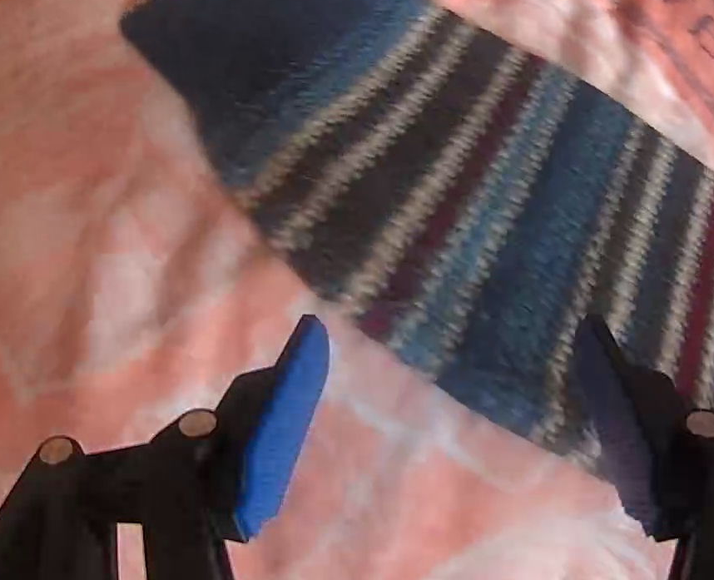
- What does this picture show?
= A striped knitted item, which looks like a sock, lies on pinkish-orange patterned fabric in front of a gripper's two open jaws.
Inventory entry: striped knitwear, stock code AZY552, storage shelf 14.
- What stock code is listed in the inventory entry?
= The stock code listed is AZY552.
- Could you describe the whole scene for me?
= A knitted piece with blue, dark, cream and maroon stripes lies diagonally across a wrinkled pink and white cloth. It has a plain dark blue end at the upper left and runs out of view on the right. Two black gripper jaws, the left one with a bright blue inner pad, reach in from the bottom of the picture.
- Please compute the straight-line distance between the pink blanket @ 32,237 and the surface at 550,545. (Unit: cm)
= 20.1
